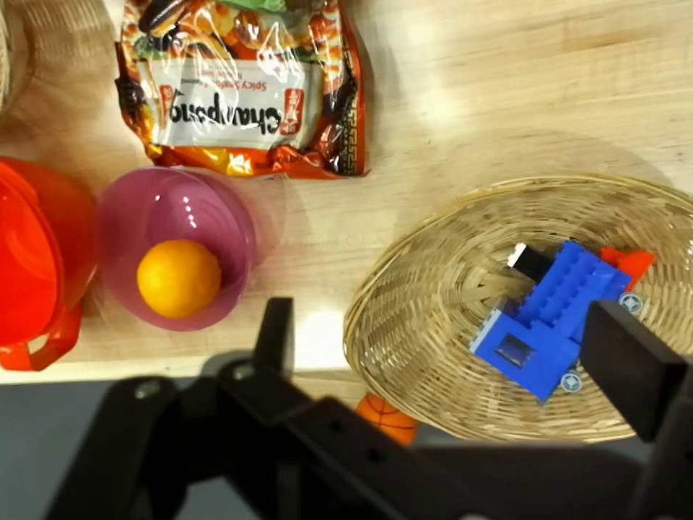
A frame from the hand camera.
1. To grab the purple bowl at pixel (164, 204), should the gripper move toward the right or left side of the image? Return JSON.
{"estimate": "left"}
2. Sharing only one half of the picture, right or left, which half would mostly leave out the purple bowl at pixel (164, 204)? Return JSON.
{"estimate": "right"}
